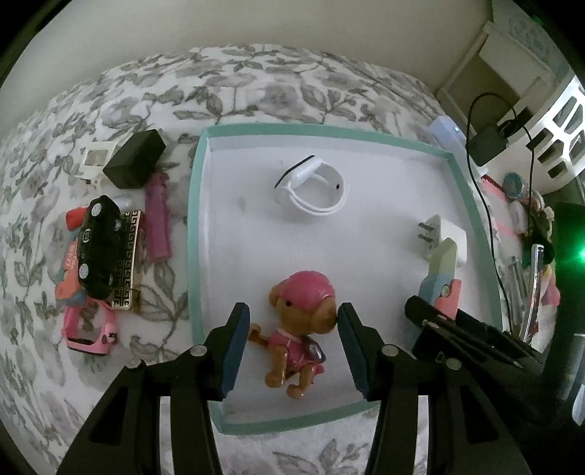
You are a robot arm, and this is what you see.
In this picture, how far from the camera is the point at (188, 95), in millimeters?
Depth: 204 millimeters.
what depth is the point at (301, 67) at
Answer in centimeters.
It's roughly 26 centimeters from the lens.
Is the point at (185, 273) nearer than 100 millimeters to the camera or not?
No
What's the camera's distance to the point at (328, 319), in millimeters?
Maybe 122 millimeters.
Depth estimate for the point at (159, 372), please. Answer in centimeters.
Close to 7 centimeters.
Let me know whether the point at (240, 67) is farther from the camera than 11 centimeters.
Yes
